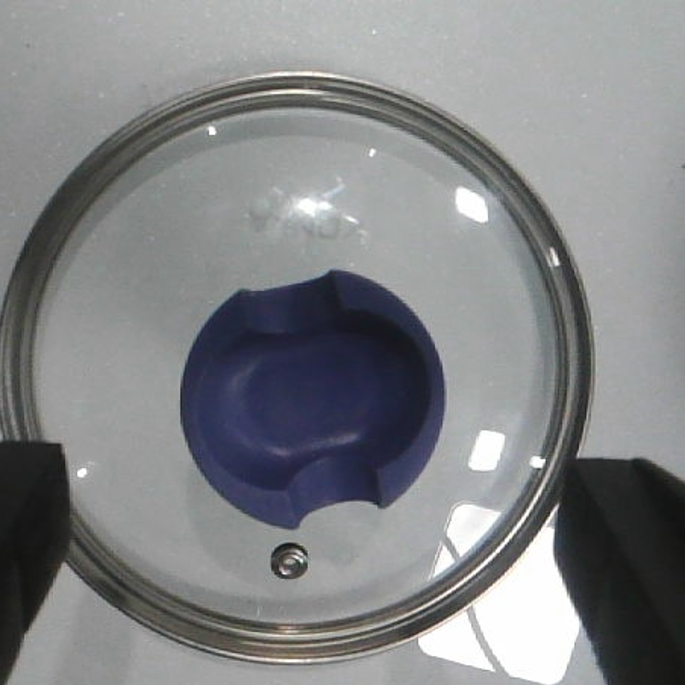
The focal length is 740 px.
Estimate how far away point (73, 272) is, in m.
0.223
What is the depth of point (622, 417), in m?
0.234
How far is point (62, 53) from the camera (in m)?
0.219
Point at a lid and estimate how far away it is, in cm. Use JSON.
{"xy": [293, 329], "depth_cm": 17.6}
